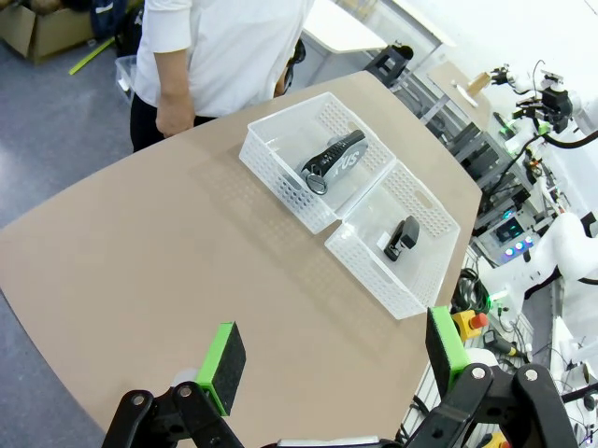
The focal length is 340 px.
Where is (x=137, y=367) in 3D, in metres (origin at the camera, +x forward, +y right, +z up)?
(0.337, -0.187, -0.158)

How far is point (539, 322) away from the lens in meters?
2.68

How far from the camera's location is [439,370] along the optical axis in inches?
4.07

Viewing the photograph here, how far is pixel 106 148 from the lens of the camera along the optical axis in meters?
1.44

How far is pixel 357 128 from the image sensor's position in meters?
0.72

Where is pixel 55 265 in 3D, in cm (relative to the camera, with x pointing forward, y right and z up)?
(33.9, -30.1, -4.4)

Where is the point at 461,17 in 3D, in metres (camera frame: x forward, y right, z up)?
(2.822, 1.712, 2.270)

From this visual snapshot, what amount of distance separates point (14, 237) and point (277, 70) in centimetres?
63.0

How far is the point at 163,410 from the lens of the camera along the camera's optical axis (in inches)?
3.53

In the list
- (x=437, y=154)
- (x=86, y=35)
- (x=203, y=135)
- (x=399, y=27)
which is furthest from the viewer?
(x=399, y=27)

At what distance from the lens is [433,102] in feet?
11.59

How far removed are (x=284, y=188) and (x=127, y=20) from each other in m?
1.84

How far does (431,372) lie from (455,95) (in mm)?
2026

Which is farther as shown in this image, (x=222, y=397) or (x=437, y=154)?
(x=437, y=154)

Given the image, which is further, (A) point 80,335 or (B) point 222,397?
(A) point 80,335

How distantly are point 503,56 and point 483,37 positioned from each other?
28.6cm

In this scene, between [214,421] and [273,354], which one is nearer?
[214,421]

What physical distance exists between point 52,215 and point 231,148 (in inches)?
12.74

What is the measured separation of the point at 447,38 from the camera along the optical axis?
114.77 inches

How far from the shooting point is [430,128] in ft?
8.17

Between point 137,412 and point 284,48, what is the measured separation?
2.429 ft

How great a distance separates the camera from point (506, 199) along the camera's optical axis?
2.39m

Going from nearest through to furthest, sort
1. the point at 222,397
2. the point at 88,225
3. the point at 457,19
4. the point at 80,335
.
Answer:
the point at 222,397 < the point at 80,335 < the point at 88,225 < the point at 457,19
